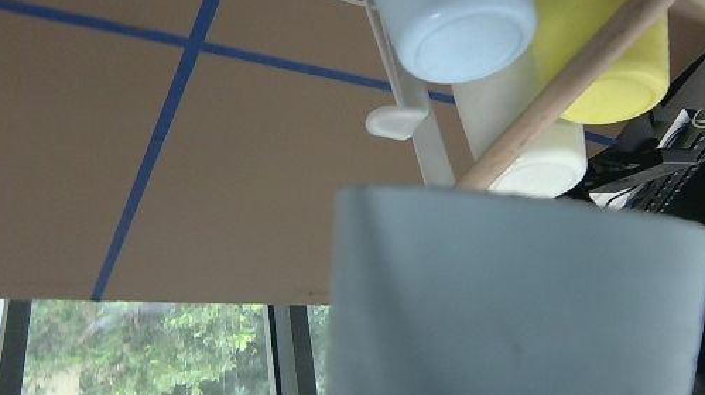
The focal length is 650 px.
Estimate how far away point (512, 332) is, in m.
0.095
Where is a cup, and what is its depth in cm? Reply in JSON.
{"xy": [514, 337], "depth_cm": 9.5}
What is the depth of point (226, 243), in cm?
64.9
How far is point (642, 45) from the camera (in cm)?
28.3
